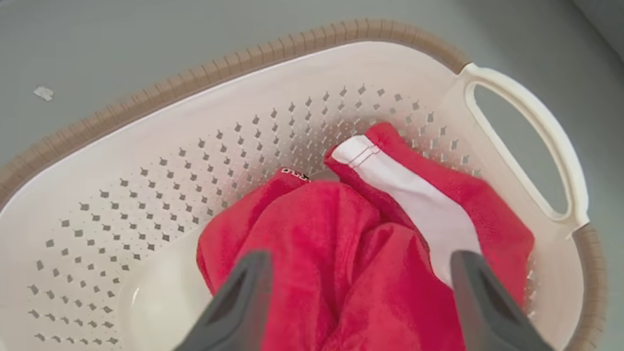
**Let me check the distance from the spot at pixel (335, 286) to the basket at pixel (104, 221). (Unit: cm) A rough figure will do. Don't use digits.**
Fifteen centimetres.

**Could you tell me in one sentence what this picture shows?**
Seen from above, a pale laundry-style basket with perforated sides and a tan rim holds crumpled red fabric with a white stripe, with two blurry dark gripper fingers at the bottom edge.

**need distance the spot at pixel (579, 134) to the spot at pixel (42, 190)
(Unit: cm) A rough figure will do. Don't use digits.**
Forty-five centimetres.

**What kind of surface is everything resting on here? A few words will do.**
A plain grey surface

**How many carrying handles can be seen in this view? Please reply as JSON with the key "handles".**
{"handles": 1}

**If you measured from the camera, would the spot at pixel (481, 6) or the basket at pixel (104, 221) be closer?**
The basket at pixel (104, 221).

